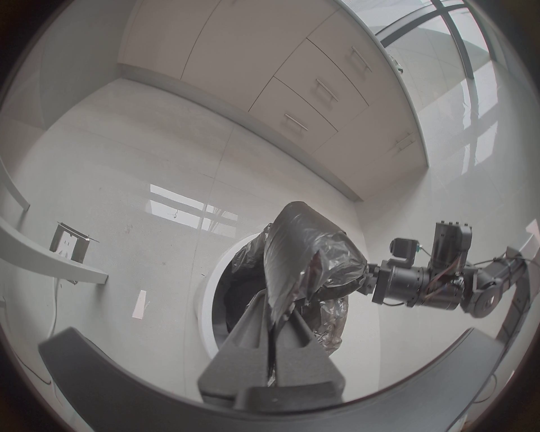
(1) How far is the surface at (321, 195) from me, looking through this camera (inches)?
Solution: 37.8 inches.
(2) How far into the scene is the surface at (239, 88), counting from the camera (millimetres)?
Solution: 528 millimetres.
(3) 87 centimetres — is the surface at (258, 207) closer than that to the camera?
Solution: Yes.
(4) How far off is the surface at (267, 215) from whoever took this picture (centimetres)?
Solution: 58.3 centimetres.
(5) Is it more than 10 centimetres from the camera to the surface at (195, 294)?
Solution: Yes.
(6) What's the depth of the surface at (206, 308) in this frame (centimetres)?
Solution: 13.0 centimetres.
